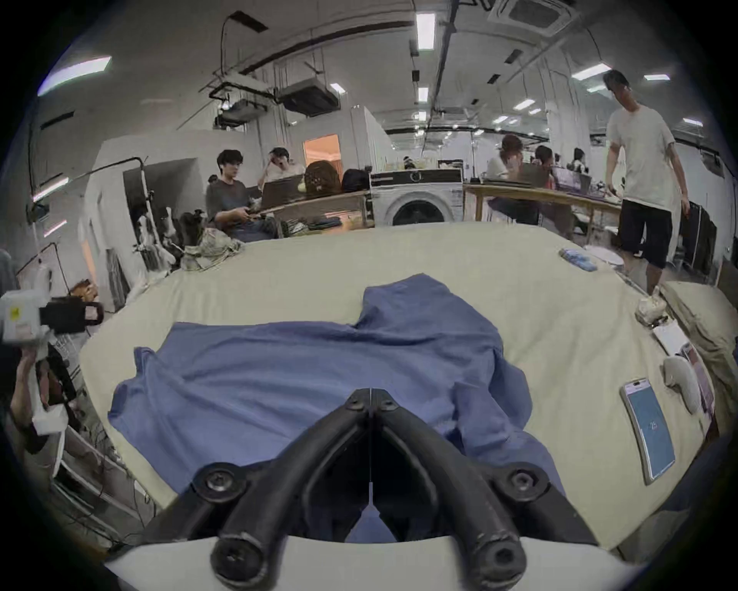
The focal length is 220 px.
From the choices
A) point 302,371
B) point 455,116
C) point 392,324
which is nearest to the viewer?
point 302,371

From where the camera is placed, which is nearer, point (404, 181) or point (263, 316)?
point (263, 316)

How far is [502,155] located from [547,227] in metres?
0.846

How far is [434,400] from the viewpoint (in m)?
0.206

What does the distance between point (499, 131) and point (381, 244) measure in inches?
337.10

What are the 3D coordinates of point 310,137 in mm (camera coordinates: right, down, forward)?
(-1675, -4513, 5065)

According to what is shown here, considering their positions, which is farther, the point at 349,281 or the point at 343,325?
the point at 349,281

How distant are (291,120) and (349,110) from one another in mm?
1735

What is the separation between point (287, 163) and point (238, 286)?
79.51 inches

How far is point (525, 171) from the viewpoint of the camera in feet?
4.100

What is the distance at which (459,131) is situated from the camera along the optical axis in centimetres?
569.7

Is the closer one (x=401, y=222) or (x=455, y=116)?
(x=401, y=222)

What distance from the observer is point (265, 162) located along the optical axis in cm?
498.8

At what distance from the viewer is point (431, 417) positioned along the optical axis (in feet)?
0.614

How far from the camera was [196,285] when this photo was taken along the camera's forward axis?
64.2 centimetres

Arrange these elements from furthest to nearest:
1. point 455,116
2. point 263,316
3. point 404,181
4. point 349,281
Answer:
point 455,116 > point 404,181 > point 349,281 > point 263,316

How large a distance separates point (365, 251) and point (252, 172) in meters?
6.113

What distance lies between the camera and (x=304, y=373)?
0.843 ft

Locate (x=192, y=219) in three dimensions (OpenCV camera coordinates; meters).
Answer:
(-3.570, -1.535, 3.304)

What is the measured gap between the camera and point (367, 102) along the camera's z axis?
17.344ft

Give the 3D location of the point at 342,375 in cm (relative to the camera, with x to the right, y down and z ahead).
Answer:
(-3.1, 9.5, 24.9)

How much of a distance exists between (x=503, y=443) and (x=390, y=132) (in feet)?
26.661

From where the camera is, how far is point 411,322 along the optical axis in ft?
1.027
